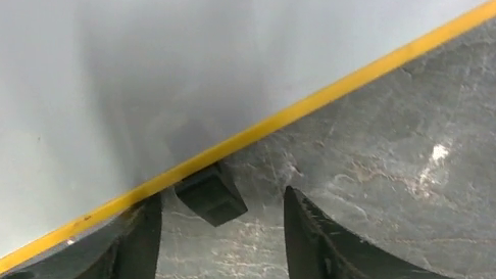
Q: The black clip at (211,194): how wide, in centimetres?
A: approximately 1.8 centimetres
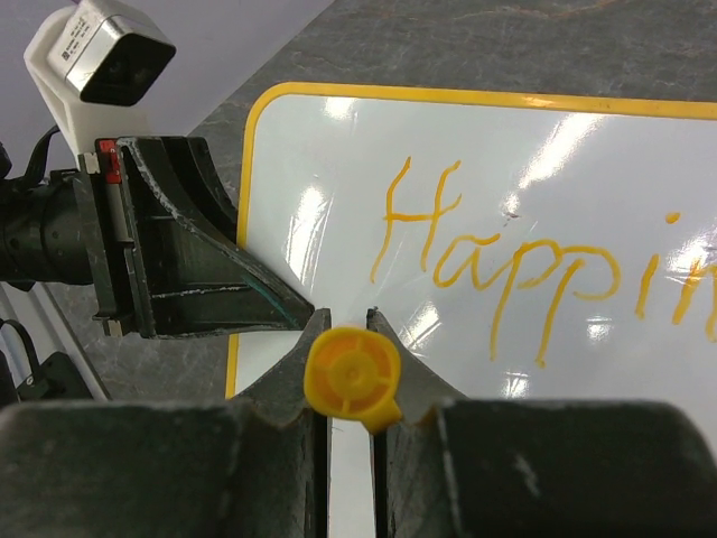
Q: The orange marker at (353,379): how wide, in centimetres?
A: approximately 1.7 centimetres
